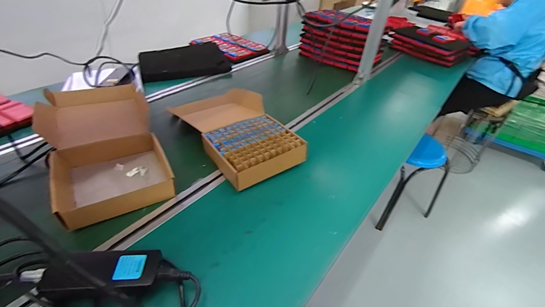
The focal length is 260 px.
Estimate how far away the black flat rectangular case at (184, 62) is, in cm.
108.5
